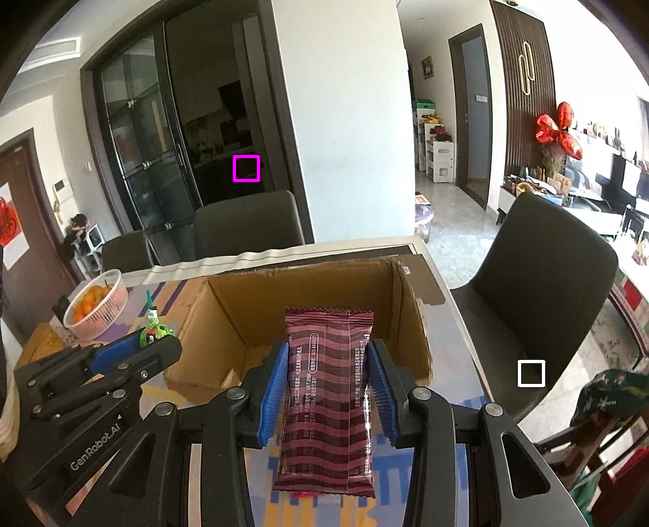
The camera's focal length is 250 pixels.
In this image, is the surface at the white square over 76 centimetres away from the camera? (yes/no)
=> No
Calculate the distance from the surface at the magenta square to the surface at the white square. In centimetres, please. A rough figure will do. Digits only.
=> 346
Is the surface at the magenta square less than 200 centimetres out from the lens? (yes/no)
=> No
